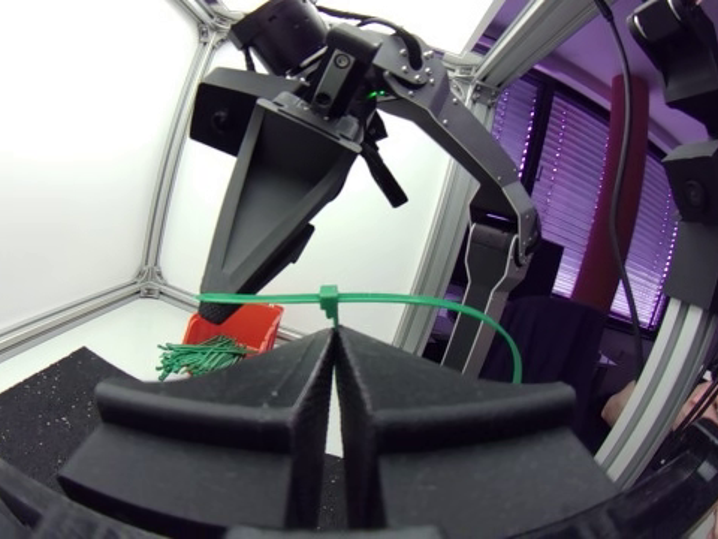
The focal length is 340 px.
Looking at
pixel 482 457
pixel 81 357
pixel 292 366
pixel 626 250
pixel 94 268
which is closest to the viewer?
pixel 482 457

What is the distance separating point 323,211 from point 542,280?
1548mm

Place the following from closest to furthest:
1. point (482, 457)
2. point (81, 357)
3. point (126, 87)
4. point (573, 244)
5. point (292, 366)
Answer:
1. point (482, 457)
2. point (292, 366)
3. point (81, 357)
4. point (126, 87)
5. point (573, 244)

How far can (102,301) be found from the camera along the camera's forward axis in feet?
2.016

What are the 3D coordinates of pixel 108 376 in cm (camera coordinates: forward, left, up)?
(43.9, 41.7, -19.2)

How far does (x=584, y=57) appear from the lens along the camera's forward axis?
175.2 centimetres

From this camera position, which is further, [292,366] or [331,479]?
[331,479]

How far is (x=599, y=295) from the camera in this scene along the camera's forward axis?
1912 millimetres

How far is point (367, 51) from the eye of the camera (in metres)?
0.112

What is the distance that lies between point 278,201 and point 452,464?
0.121 metres

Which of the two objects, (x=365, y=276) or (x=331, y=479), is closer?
(x=331, y=479)

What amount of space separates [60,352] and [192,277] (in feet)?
1.450

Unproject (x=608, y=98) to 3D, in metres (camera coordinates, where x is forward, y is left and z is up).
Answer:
(1.955, -2.085, 1.331)

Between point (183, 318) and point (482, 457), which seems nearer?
point (482, 457)

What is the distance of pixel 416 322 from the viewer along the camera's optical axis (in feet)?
2.673

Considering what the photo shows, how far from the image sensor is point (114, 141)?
551mm

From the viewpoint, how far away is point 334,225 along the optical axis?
808 mm

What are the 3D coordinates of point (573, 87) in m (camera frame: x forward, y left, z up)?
(2.047, -1.776, 1.410)

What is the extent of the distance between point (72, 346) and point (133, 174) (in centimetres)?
43.0

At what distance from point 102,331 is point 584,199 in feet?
10.582

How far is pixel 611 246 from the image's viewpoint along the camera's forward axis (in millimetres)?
1850

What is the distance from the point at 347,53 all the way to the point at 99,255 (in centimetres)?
78.3

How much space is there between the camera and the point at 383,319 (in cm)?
85.0
